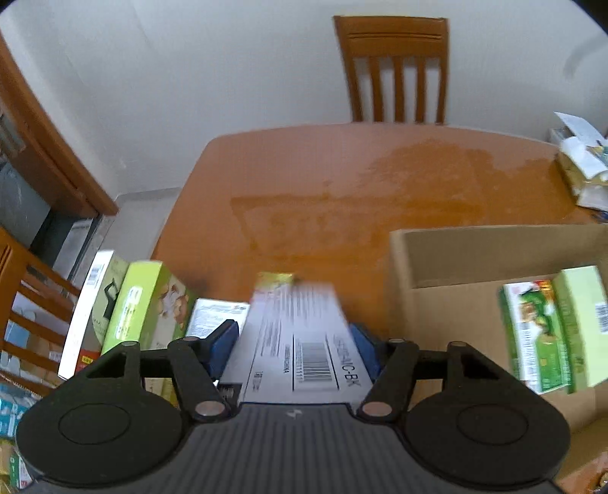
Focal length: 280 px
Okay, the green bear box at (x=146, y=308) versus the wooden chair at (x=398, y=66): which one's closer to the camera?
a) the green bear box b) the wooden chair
a) the green bear box
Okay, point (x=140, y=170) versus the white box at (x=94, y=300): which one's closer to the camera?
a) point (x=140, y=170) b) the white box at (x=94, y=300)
b) the white box at (x=94, y=300)
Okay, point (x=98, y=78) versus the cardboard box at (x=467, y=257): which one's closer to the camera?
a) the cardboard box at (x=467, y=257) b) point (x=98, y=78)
a) the cardboard box at (x=467, y=257)
